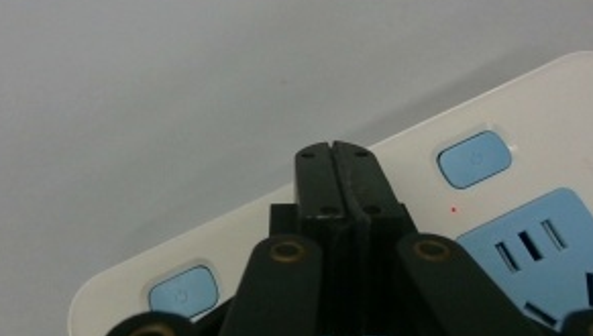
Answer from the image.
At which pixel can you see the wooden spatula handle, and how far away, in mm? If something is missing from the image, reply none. none
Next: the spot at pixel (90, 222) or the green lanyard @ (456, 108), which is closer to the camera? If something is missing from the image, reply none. none
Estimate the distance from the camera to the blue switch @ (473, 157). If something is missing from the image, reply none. The camera is 117 millimetres from the blue switch @ (473, 157).
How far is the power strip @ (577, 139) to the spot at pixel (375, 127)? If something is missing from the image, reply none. It's about 61 millimetres.
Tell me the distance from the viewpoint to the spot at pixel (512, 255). That's 109 millimetres.
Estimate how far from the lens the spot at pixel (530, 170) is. 115 millimetres or so.
